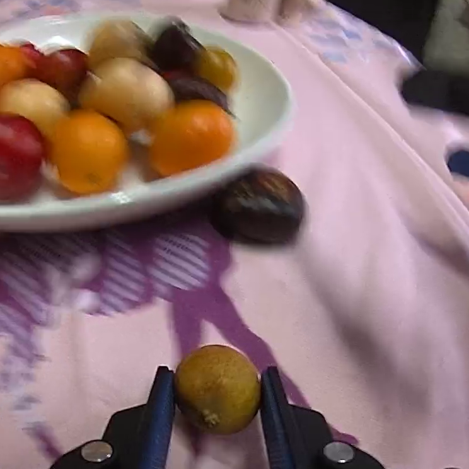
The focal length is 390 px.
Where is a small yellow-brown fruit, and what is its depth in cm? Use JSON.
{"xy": [217, 397], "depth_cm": 11.0}
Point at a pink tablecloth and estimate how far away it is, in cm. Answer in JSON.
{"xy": [379, 272], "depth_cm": 18.6}
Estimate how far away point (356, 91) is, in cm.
31.6
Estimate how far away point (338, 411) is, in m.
0.140
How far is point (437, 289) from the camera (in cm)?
18.6
